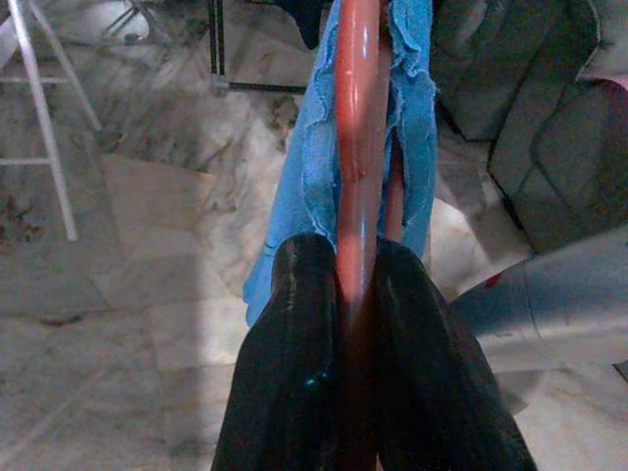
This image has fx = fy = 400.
the pink rod located at x=358, y=148 depth from viewpoint (millimetres)	80
the spot at pixel x=244, y=135 vs the spot at pixel x=553, y=179 nearer	spot at pixel x=553, y=179
distance between the pink rod located at x=358, y=148 and the spot at pixel x=410, y=324 (millimetres)	36
dist the spot at pixel x=66, y=164 to the spot at pixel x=62, y=239 (millimetres)	248
the spot at pixel x=481, y=20 depth (from camera) (millimetres)	1087
the spot at pixel x=219, y=183 distance from viewpoint (millimetres)	1063
